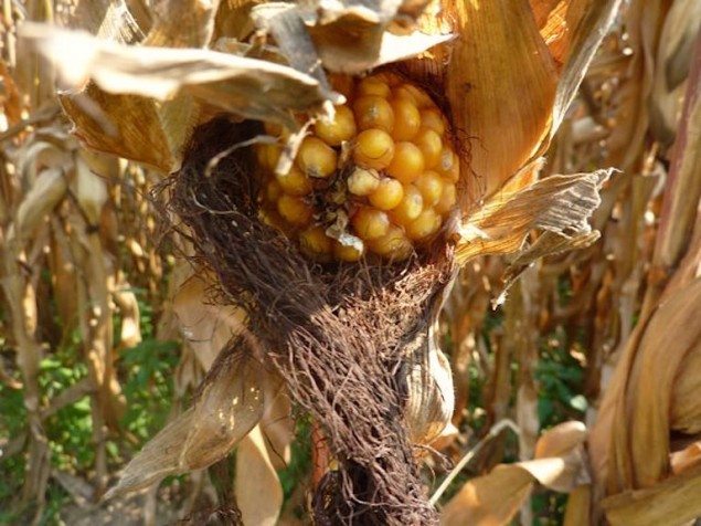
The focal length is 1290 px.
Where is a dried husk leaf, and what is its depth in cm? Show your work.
Pixel: (173, 72)
Opposite edges: (21, 34), (326, 96)
Size in pixels = √((326 - 21)² + (96 - 34)²) = 311 px
Real size ≈ 5.4 cm
Distance = focal length × real size / size in pixels = 1290 × 5.4 / 311 = 22.4 cm
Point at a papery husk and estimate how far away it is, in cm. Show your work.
Pixel: (202, 423)
Opposite edges: (105, 497), (262, 367)
Size in pixels = √((262 - 105)² + (497 - 367)²) = 204 px
Real size ≈ 4.9 cm
Distance = focal length × real size / size in pixels = 1290 × 4.9 / 204 = 31.0 cm
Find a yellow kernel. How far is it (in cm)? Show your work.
Pixel: (392, 244)
Opposite edges: (368, 244), (412, 245)
Size in pixels = √((412 - 368)² + (245 - 244)²) = 44 px
Real size ≈ 1.0 cm
Distance = focal length × real size / size in pixels = 1290 × 1.0 / 44 = 29.3 cm
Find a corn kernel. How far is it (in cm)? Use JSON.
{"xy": [373, 149], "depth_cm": 27.9}
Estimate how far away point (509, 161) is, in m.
0.313
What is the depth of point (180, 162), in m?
0.300
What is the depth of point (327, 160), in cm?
27.9
